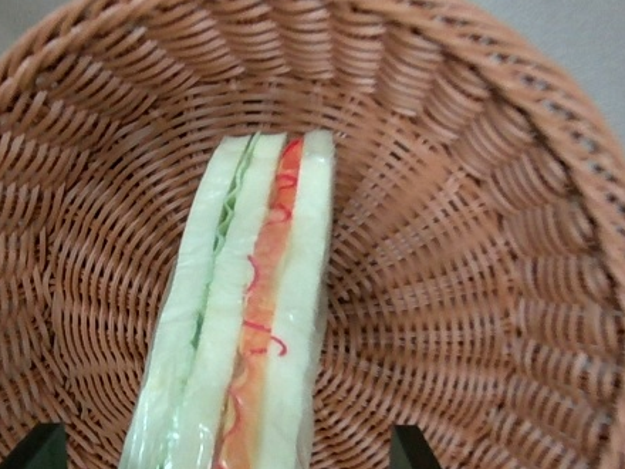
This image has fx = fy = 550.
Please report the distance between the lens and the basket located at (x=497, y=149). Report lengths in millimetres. 209 millimetres
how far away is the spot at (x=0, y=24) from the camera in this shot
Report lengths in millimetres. 245 millimetres
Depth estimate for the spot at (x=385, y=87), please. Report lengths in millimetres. 216 millimetres
